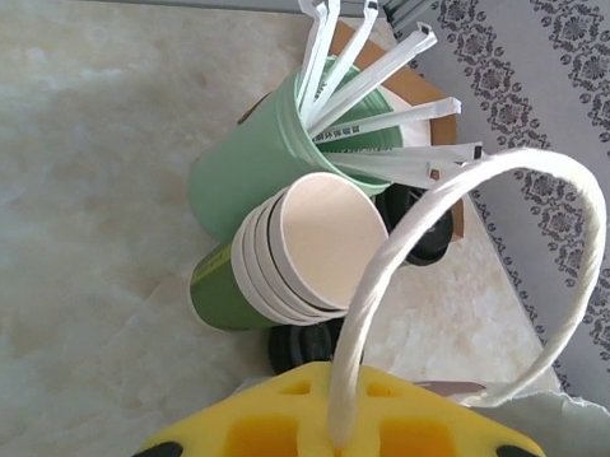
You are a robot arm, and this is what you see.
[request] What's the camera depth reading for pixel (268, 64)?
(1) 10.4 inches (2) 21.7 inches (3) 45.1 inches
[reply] 2
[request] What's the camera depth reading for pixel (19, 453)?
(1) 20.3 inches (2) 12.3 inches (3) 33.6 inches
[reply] 2
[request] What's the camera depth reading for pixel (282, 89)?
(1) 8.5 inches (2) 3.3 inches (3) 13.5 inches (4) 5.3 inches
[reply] 3
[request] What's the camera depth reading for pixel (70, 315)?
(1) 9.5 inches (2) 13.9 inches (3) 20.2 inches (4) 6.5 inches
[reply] 2
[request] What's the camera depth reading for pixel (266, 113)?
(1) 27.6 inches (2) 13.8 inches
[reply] 2
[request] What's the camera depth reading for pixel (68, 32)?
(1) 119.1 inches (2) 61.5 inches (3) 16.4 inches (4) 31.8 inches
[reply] 3
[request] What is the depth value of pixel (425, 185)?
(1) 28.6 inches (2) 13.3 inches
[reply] 2
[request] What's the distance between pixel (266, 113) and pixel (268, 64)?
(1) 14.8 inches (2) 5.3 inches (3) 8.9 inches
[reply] 3
